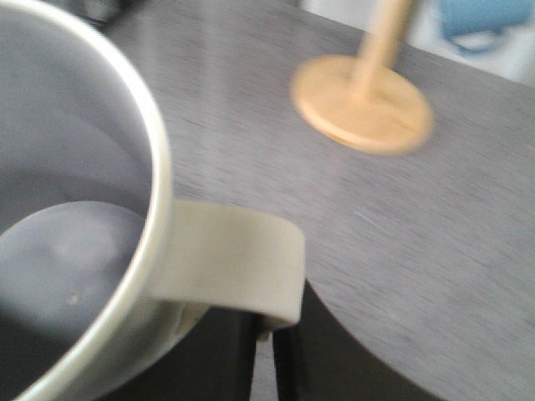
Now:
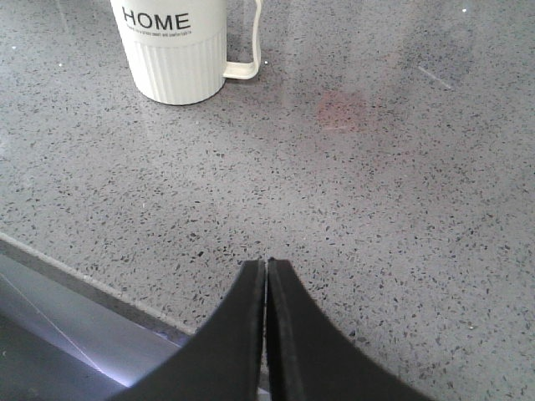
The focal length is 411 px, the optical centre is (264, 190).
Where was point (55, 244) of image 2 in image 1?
out of view
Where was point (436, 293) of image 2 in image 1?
out of view
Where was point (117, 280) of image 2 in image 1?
out of view
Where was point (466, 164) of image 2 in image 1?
out of view
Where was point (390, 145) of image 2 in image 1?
out of view
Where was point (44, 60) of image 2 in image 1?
out of view
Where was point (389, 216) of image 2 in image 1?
out of view
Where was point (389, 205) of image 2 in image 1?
out of view
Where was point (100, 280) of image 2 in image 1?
out of view
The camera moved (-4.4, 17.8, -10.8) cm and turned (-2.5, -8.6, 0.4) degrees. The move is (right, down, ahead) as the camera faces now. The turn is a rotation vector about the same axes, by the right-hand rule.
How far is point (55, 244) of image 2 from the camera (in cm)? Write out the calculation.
In image 1: out of view, so can't triangulate
Depth by eye ≈ 24.0 cm
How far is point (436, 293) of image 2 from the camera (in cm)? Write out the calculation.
In image 1: out of view, so can't triangulate
Depth by eye ≈ 23.0 cm
